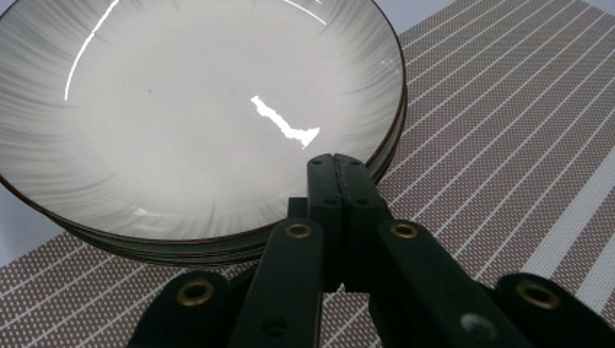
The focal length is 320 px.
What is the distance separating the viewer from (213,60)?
18.6 cm

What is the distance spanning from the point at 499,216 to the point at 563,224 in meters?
0.032

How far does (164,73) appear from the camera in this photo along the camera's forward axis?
0.181 meters

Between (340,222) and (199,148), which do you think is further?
(199,148)

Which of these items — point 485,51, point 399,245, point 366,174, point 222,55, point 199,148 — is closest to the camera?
point 399,245

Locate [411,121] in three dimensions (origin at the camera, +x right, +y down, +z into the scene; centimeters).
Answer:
(6.2, -3.1, 18.7)

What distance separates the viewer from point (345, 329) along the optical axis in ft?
0.420

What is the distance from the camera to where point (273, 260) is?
0.062 m

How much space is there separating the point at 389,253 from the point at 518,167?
15.0 cm

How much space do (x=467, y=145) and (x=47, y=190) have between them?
205 millimetres

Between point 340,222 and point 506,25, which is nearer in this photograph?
point 340,222

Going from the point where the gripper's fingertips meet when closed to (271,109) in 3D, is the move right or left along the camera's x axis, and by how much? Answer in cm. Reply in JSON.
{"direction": "left", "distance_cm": 2.8}

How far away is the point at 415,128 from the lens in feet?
0.605

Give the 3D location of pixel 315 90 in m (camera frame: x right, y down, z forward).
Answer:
(0.005, -0.047, 0.177)

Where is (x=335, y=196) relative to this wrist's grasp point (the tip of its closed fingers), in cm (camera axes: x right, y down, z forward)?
(-0.1, 0.0, -2.8)

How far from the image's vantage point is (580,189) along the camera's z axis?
169 millimetres

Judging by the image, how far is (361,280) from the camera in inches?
3.16

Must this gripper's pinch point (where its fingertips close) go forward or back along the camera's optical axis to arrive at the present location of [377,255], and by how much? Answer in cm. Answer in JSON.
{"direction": "back", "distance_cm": 4.1}

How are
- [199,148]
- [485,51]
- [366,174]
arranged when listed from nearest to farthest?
1. [366,174]
2. [199,148]
3. [485,51]

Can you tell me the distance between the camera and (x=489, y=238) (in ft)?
0.498

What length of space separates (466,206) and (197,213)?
131mm

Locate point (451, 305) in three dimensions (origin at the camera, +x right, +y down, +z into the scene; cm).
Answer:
(2.3, 2.1, 5.0)

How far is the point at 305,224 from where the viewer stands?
7.5cm

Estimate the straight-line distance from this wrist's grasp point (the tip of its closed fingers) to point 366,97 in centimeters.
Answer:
7.3

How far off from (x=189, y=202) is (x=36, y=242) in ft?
0.221

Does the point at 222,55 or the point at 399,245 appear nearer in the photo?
the point at 399,245

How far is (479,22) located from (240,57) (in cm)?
18.7
